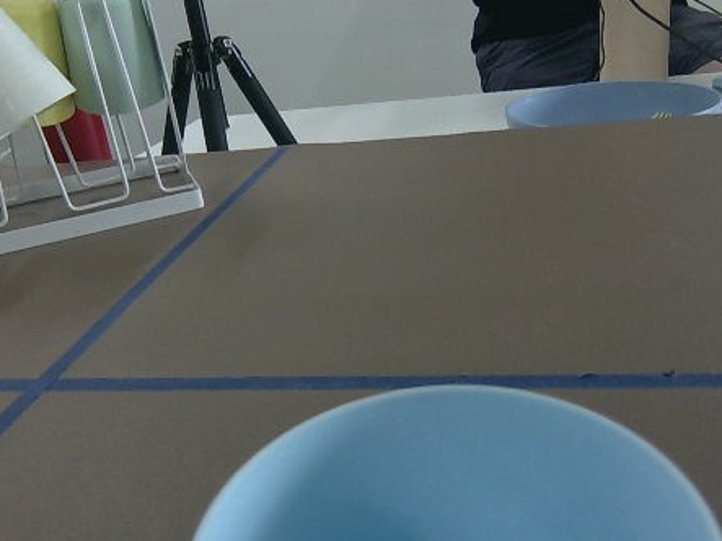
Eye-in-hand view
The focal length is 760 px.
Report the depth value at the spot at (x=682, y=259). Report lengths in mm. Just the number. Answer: 379
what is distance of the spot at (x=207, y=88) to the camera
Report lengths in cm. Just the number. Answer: 82.5
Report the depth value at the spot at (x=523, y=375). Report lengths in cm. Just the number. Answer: 30.2
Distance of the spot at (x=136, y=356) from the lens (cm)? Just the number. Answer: 35.8
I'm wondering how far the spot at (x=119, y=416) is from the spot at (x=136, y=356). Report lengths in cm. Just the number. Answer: 5.0
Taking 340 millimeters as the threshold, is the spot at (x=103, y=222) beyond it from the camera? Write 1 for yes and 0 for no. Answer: 1
